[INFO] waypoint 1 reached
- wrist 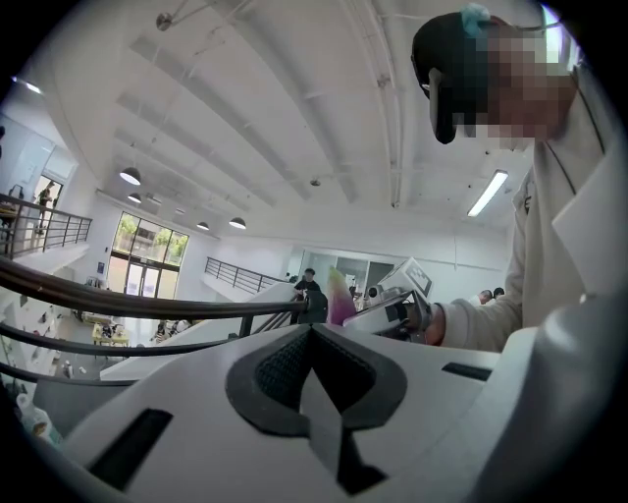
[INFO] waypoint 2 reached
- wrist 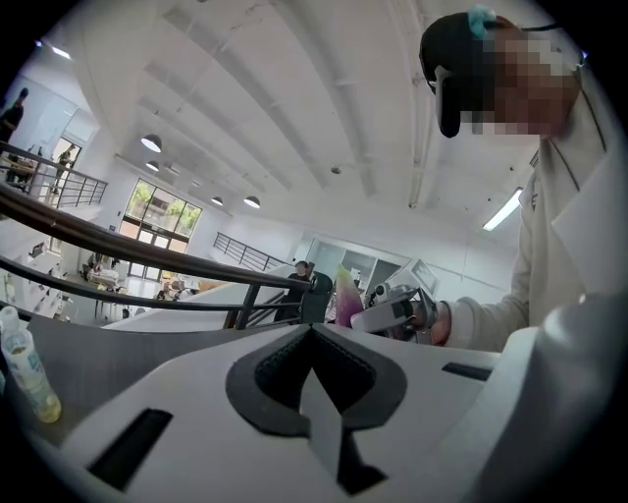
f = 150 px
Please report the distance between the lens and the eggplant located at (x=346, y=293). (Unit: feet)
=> 0.6 ft
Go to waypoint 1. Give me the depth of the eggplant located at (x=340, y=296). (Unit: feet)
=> 0.6 ft
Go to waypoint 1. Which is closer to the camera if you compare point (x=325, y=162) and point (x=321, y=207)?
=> Point (x=325, y=162)
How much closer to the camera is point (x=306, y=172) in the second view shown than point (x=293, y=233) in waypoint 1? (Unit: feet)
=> 2.0 ft
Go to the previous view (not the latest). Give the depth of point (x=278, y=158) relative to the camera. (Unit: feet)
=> 9.5 ft
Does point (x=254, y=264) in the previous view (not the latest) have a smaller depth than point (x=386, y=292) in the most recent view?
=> No
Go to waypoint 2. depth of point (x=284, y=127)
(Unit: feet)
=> 8.0 ft
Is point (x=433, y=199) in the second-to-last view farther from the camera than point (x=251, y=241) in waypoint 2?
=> No
